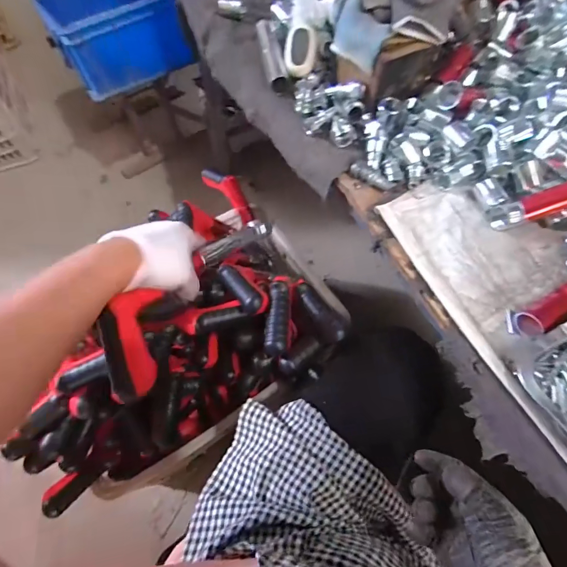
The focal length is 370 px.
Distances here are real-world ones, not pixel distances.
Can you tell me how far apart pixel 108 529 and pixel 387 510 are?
30.86 inches

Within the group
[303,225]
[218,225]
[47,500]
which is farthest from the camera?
[303,225]

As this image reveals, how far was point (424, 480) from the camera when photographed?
13.91 inches

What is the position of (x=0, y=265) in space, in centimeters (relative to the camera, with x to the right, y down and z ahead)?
(-105.4, -6.7, 139.0)

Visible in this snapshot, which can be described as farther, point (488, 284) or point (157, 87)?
point (157, 87)

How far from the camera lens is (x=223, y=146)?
1.175m

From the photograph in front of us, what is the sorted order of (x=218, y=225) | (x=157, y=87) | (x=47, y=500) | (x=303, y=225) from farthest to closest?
1. (x=303, y=225)
2. (x=157, y=87)
3. (x=218, y=225)
4. (x=47, y=500)

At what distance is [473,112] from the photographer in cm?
46.1

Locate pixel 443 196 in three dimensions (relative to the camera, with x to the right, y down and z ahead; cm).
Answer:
(20.2, -11.0, 47.0)

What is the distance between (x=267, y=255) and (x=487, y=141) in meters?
0.494

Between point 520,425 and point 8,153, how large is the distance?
1.488m

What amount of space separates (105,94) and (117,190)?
1.348 ft

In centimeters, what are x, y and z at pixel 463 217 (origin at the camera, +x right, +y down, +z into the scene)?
(22.0, -8.0, 45.7)

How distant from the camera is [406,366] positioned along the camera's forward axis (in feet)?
1.841

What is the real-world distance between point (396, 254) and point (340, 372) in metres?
0.216

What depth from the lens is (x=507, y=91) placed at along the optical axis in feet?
1.589

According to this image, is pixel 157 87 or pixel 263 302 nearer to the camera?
pixel 263 302

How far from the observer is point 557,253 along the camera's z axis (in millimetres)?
444

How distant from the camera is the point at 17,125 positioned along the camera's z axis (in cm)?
114.6

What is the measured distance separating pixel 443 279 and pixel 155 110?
1082 mm

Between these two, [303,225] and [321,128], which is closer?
[321,128]

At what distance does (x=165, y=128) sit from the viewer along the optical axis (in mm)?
1201

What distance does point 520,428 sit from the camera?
0.365 meters
